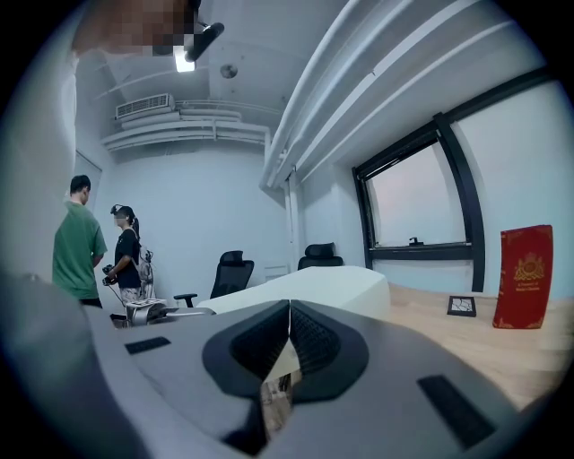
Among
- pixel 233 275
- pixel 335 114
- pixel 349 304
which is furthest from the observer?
pixel 233 275

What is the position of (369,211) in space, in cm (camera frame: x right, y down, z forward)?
(76.0, -19.4, 118.3)

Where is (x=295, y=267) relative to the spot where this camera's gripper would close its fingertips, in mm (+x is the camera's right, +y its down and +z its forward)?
(81, 400, 1551)

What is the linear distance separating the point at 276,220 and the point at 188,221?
50.46 inches

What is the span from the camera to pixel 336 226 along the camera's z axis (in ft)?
3.977

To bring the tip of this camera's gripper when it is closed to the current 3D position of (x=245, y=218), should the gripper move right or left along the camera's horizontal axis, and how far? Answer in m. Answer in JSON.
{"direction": "left", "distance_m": 0.638}

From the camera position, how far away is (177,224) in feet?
5.148

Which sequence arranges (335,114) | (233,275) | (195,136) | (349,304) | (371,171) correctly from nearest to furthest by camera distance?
1. (349,304)
2. (335,114)
3. (371,171)
4. (233,275)
5. (195,136)

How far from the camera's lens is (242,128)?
62.04 inches

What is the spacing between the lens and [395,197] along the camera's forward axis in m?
0.948

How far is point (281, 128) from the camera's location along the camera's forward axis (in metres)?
0.965

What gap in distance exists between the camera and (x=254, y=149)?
2.092 m

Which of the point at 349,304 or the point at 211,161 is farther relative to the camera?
the point at 211,161

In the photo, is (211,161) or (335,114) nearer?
(335,114)

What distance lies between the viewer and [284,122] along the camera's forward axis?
0.897m

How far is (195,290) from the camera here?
155.5 centimetres

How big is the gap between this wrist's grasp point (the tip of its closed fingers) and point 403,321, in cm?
54.0

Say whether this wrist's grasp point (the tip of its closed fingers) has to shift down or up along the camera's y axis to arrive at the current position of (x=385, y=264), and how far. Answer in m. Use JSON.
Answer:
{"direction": "down", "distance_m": 0.249}

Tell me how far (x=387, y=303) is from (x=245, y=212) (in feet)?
6.451

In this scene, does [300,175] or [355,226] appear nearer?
[355,226]

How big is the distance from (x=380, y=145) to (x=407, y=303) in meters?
1.171

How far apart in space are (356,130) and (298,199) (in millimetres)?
1159

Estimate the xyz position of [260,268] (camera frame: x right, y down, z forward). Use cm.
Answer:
(-41.8, 53.5, 189.1)

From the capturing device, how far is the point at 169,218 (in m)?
1.536

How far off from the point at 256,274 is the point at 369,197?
5.601ft

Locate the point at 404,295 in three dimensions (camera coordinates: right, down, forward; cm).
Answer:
(57.2, 31.8, 51.4)

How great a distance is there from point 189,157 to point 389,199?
2.699 m
